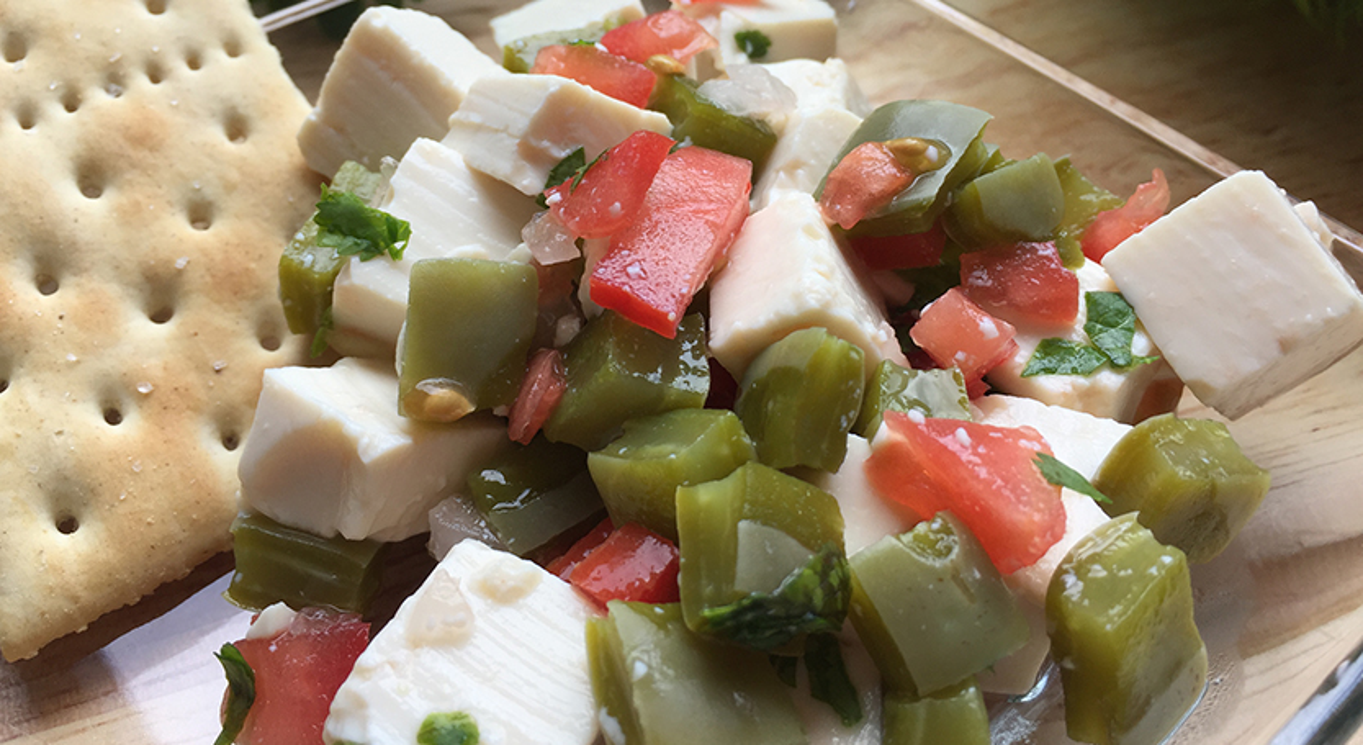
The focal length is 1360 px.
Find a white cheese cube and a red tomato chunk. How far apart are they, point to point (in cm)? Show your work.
White cheese cube: pixel (354, 454), depth: about 10.5 cm
Red tomato chunk: pixel (972, 482), depth: about 9.8 cm
Offset in the image plane: about 4.6 cm
Depth offset = 10.5 - 9.8 = 0.7 cm
Distance = sqrt(offset in the image plane^2 + depth offset^2) = sqrt(4.6^2 + 0.7^2) = 4.7 cm
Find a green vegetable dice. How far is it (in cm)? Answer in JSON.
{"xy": [761, 559], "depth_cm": 9.4}
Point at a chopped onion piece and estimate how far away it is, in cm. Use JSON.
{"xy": [750, 94], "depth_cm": 12.3}
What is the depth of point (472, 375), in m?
0.108
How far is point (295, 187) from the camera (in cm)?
13.7
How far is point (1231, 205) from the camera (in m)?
0.114
